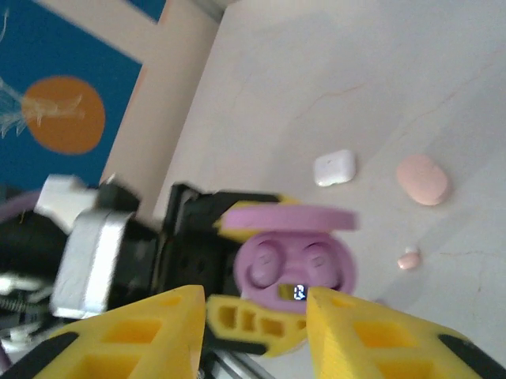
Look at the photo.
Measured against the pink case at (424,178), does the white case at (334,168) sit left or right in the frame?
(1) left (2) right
(1) left
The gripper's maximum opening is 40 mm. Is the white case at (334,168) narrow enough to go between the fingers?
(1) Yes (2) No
(2) No
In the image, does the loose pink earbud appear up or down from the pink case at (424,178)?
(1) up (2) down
(2) down
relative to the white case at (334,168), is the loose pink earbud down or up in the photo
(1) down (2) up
(1) down
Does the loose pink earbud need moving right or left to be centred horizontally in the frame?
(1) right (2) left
(2) left
